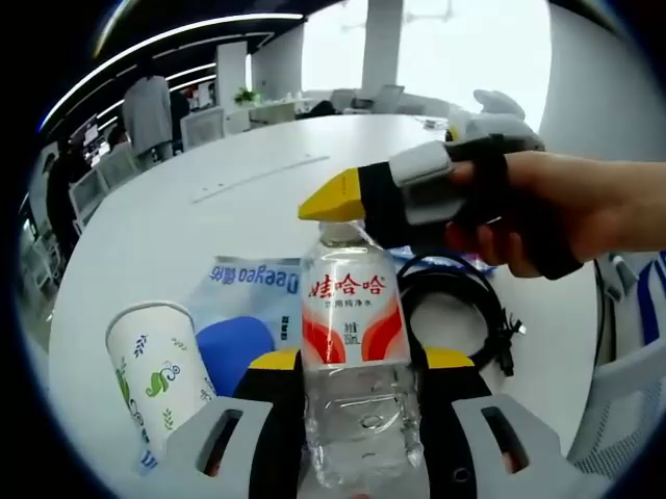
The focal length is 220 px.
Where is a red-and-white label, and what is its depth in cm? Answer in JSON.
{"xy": [352, 312], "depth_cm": 9.6}
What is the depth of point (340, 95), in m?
2.262
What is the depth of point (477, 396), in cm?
6.0
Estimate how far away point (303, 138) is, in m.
0.578
